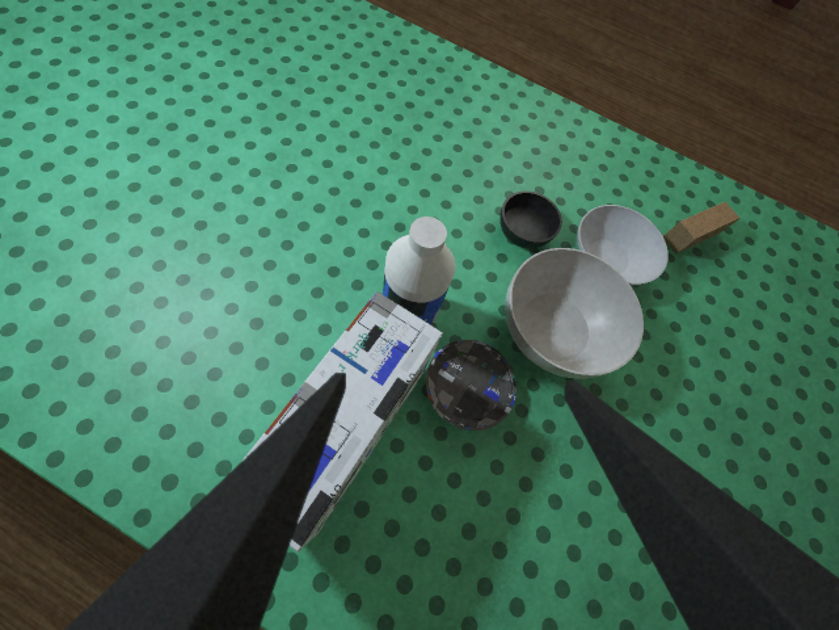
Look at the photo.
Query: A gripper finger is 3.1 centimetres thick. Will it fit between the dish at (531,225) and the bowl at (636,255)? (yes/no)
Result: no
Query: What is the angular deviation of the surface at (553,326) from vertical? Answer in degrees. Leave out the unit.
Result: 90
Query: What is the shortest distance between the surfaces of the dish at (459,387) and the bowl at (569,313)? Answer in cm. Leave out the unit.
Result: 1.8
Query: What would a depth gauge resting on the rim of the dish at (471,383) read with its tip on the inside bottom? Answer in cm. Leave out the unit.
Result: 1.5
